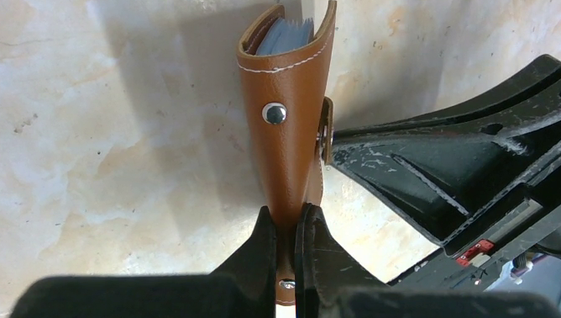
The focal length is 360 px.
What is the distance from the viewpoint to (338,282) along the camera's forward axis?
0.080m

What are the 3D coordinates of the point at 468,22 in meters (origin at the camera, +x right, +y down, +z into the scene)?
(0.121, -0.088, 0.231)

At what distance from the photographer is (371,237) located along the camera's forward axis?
10.31 inches

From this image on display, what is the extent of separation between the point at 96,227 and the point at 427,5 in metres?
0.205

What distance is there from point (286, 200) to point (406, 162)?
9.1 centimetres

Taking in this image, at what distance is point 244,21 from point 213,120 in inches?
1.72

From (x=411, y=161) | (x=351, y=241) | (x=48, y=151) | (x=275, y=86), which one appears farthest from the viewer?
(x=351, y=241)

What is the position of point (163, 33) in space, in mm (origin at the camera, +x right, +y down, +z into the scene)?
(-44, -47, 138)

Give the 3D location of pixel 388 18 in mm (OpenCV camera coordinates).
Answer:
(58, -75, 193)

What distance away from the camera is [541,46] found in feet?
0.960

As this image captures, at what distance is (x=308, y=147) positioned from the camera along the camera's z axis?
11.4 cm

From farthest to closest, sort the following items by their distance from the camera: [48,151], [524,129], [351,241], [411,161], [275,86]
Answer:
[351,241], [411,161], [524,129], [48,151], [275,86]

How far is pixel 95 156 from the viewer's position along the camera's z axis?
141 mm

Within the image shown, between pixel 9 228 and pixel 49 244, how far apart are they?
0.049 feet

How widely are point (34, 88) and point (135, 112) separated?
0.033 metres

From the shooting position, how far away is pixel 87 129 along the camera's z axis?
0.446 feet

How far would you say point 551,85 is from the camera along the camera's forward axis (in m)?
0.159

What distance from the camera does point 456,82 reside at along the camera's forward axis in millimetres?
247

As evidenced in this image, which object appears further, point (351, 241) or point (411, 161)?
point (351, 241)

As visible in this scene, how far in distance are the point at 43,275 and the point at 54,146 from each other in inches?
2.16

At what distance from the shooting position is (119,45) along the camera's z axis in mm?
131

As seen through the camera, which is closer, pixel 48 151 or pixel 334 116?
pixel 48 151

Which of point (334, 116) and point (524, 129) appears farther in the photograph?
point (334, 116)
